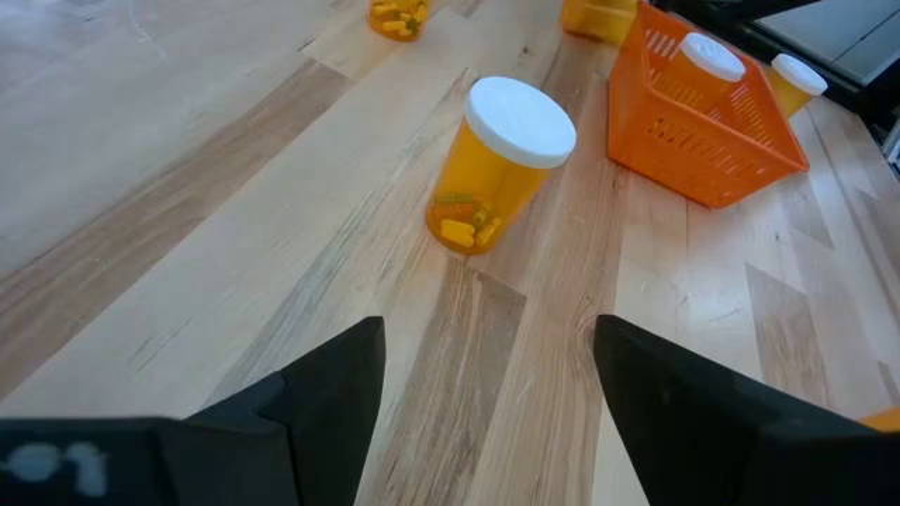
(1) quick one: does the pill bottle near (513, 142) move right or left to get to the orange basket near (720, 153)?
Solution: right
(2) Would a finger opening of 2 centimetres be wide enough for the pill bottle? True or false?
Solution: false
(3) The orange basket near (720, 153) is where the pill bottle needs to go. Does it have to move closer to the camera or farther from the camera?
Solution: farther
